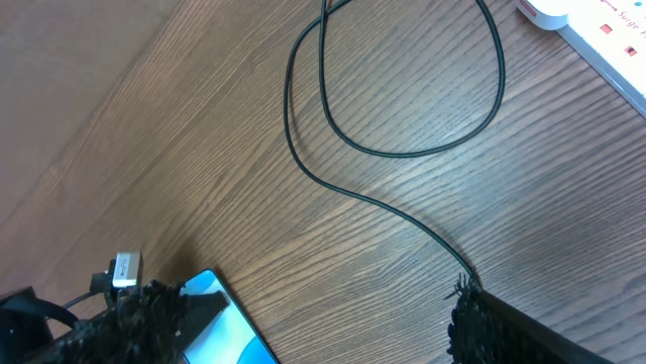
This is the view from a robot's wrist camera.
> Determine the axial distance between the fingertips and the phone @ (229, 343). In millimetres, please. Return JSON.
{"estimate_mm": 210}
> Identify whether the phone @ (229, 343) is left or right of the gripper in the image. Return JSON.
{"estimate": "left"}
